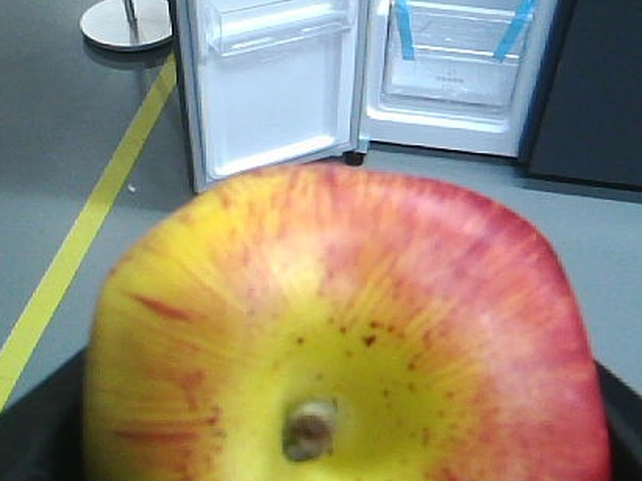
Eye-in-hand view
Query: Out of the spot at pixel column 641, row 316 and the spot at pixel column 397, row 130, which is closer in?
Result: spot at pixel column 641, row 316
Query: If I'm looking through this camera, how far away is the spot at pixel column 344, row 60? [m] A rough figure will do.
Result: 1.5
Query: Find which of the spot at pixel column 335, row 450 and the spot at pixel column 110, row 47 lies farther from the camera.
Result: spot at pixel column 110, row 47
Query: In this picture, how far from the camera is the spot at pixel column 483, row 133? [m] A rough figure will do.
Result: 1.7
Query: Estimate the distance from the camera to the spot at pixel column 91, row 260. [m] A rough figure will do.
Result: 1.5
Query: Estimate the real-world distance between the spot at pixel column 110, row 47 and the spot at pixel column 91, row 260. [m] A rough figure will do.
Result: 0.8
